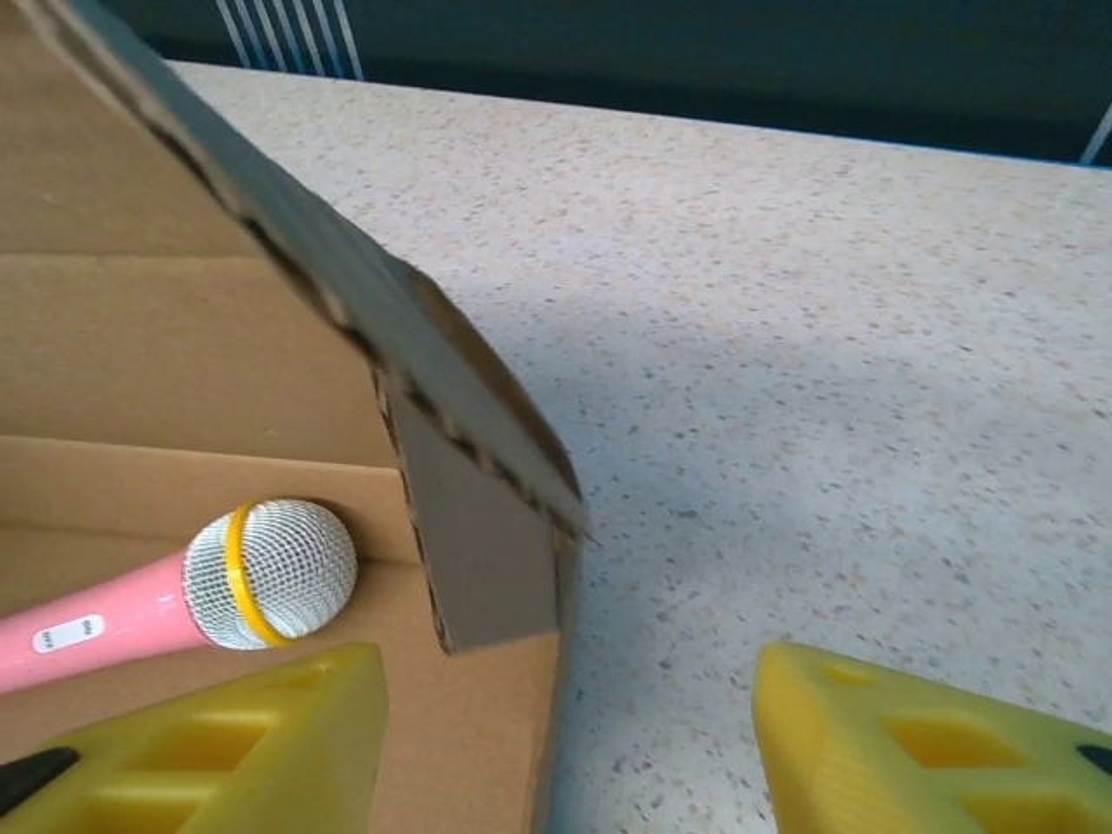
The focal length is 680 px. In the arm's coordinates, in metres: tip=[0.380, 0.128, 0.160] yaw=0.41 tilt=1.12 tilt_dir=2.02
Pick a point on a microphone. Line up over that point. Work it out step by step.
Microphone: at (264, 577)
Spot straight below the gripper: (601, 829)
Error right in the image ≈ -0.105 m
Error up in the image ≈ 0.065 m
Image right, in the arm's axes = (cos(yaw), sin(yaw)) = (cos(0.41), sin(0.41)) = (0.917, 0.399)
Image up, in the arm's axes = (-sin(yaw), cos(yaw)) = (-0.399, 0.917)
Move = error right × image right + error up × image up = -0.105 × (0.917, 0.399) + 0.065 × (-0.399, 0.917) = (-0.122, 0.018) m
Target = tip + move = (0.380, 0.128) + (-0.122, 0.018) = (0.258, 0.146) m
Length of the move = √((-0.122)² + 0.018²) = 0.123 m
Lined up to begin with (within 0.02 m)? 0.123 ≥ 0.02, so no
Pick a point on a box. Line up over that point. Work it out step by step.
Box: at (214, 348)
Spot straight below the gripper: (601, 829)
Error right in the image ≈ -0.096 m
Error up in the image ≈ 0.097 m
Image right, in the arm's axes = (cos(yaw), sin(yaw)) = (cos(0.41), sin(0.41)) = (0.917, 0.399)
Image up, in the arm's axes = (-sin(yaw), cos(yaw)) = (-0.399, 0.917)
Move = error right × image right + error up × image up = -0.096 × (0.917, 0.399) + 0.097 × (-0.399, 0.917) = (-0.127, 0.051) m
Target = tip + move = (0.380, 0.128) + (-0.127, 0.051) = (0.253, 0.179) m
Length of the move = √((-0.127)² + 0.051²) = 0.137 m
Lined up to begin with (within 0.02 m)? 0.137 ≥ 0.02, so no
